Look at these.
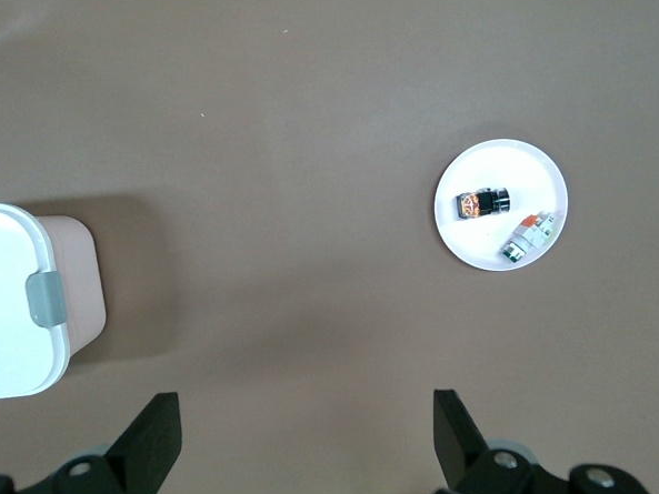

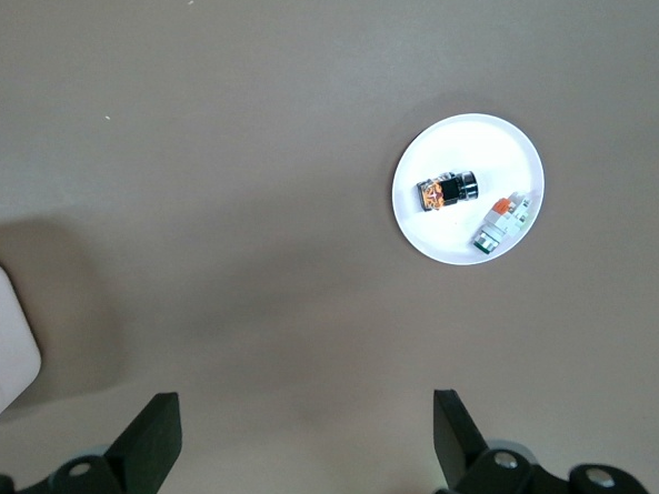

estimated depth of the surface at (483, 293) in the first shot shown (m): 0.63
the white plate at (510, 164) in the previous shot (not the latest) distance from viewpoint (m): 0.60
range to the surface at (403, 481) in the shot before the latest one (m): 0.68
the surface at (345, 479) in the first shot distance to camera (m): 0.69
